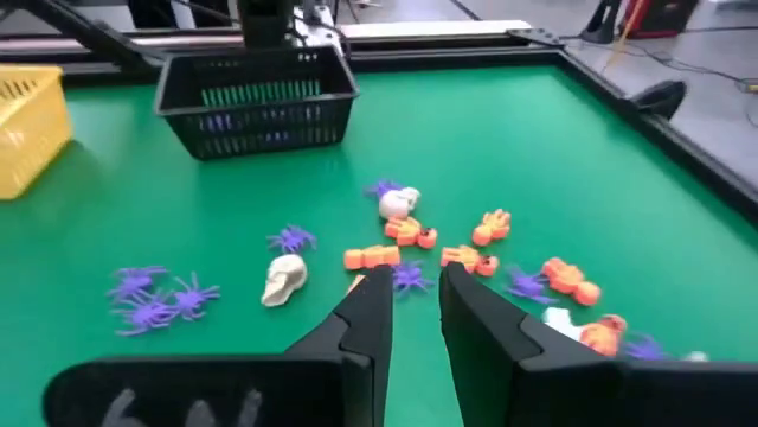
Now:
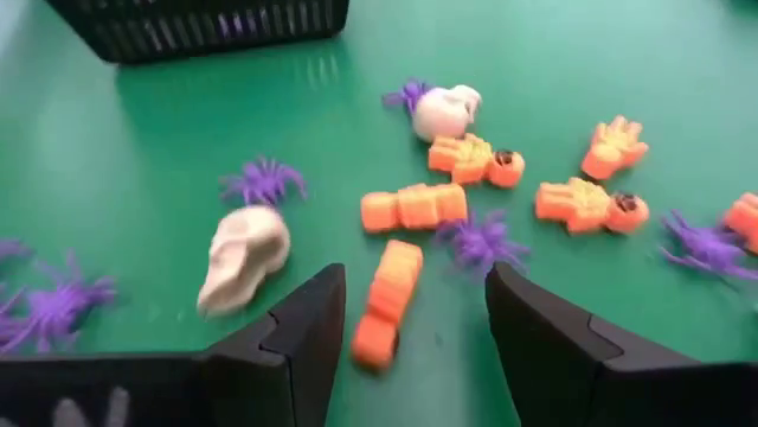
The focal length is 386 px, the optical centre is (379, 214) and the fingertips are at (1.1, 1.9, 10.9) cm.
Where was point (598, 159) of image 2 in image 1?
[478, 234]
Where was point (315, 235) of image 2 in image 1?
[319, 271]
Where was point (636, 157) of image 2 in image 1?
[501, 234]
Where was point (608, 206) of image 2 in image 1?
[476, 262]
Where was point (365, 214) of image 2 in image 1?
[346, 260]
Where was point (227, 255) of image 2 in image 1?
[277, 279]
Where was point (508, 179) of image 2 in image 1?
[427, 244]
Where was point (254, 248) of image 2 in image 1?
[290, 276]
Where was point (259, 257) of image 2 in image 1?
[292, 281]
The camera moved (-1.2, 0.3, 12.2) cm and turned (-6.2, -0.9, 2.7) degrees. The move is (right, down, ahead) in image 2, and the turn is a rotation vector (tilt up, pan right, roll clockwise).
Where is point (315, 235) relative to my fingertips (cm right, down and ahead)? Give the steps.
Match in image 1: (319, 271)
Lens distortion: small, but the parallax is too slight for a reliable depth
Depth by eye ≈ 13.5 cm
Right of the camera = (x - centre x) * depth / focal length = (315 - 379) * 13.5 / 386 = -2.2 cm
Down from the camera = (y - centre y) * depth / focal length = (235 - 214) * 13.5 / 386 = 0.7 cm
From the fingertips = (right, down, depth) - fingertips = (-2.2, 0.7, 13.5) - (1.1, 1.9, 10.9) = (-3.3, -1.2, 2.6) cm
Is that point where the fingertips would close? no
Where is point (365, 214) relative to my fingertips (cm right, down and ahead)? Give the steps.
Match in image 1: (346, 260)
Lens distortion: small, but the parallax is too slight for a reliable depth
Depth by eye ≈ 13.1 cm
Right of the camera = (x - centre x) * depth / focal length = (365 - 379) * 13.1 / 386 = -0.5 cm
Down from the camera = (y - centre y) * depth / focal length = (214 - 214) * 13.1 / 386 = 0.0 cm
From the fingertips = (right, down, depth) - fingertips = (-0.5, 0.0, 13.1) - (1.1, 1.9, 10.9) = (-1.6, -1.9, 2.2) cm
Is that point where the fingertips would close? no
